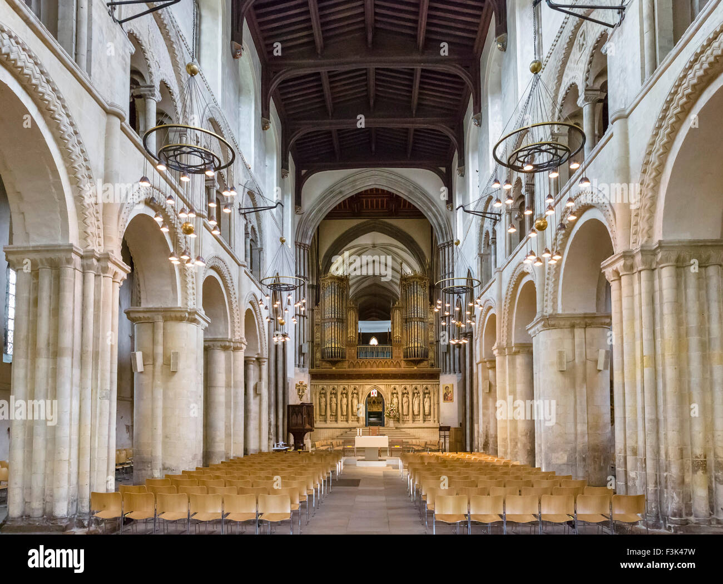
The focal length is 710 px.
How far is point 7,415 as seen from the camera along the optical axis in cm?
1605

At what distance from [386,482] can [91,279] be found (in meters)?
11.3

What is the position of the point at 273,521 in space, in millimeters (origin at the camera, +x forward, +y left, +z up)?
(10344, 1274, -3341)

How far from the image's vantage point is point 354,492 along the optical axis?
55.3 ft

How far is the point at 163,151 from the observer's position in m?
14.0

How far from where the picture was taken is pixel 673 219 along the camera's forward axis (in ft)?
33.6

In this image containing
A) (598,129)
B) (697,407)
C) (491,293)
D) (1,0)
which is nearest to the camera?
(1,0)

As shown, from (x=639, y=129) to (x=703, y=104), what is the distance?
5.62ft

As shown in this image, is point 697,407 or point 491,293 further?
point 491,293

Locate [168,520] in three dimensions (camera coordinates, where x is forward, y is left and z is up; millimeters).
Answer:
(10867, 2953, -3501)

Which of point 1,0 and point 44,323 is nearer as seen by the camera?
point 1,0

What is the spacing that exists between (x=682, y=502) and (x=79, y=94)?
10.2m

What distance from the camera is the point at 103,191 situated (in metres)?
11.1

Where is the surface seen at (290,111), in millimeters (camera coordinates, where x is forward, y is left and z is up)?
(30422, 3057, 7732)

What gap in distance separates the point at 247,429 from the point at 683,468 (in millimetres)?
17380

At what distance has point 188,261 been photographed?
12922 mm

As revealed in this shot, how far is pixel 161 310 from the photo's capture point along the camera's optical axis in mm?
15625

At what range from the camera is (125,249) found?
23.0 meters

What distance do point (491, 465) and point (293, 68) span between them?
1666 cm

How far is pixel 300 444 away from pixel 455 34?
55.2ft

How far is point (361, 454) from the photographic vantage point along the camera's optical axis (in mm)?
30125

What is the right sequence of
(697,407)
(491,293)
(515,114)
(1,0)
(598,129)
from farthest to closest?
(491,293) > (515,114) > (598,129) > (697,407) > (1,0)

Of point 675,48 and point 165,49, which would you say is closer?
point 675,48
